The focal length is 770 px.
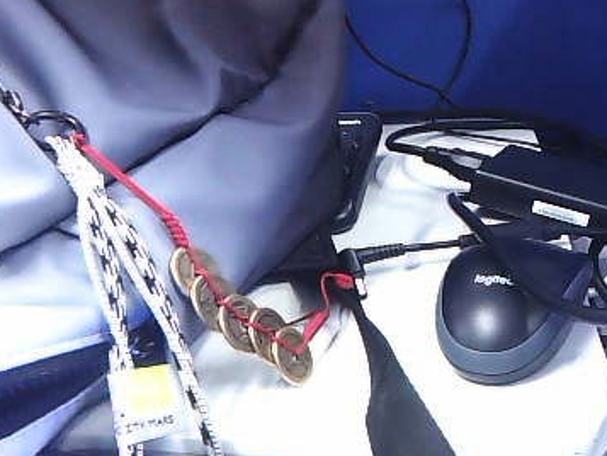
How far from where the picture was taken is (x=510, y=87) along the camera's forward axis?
69.0 cm

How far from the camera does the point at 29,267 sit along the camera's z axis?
0.998 feet

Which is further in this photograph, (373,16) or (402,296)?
(373,16)

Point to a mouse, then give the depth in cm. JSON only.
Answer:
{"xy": [500, 313], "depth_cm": 30.6}

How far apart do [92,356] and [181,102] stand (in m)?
0.115

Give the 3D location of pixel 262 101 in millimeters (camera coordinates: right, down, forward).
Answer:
(-18, -57, 360)

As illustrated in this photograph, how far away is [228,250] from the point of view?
0.320 metres

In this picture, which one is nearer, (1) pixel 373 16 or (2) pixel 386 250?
(2) pixel 386 250

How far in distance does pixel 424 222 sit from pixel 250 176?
161mm

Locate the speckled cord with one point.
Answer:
[111, 262]

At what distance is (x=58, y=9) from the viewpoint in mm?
383

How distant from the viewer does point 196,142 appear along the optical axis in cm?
33.5

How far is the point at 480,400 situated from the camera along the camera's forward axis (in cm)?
29.9

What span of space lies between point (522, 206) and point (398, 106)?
0.297 meters

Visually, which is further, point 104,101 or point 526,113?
point 526,113

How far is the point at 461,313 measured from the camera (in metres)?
0.312

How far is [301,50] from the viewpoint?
37.6 centimetres

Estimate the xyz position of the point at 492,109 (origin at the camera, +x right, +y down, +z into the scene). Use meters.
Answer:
(0.166, -0.105, 0.679)

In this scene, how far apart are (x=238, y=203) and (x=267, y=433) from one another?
0.096 meters
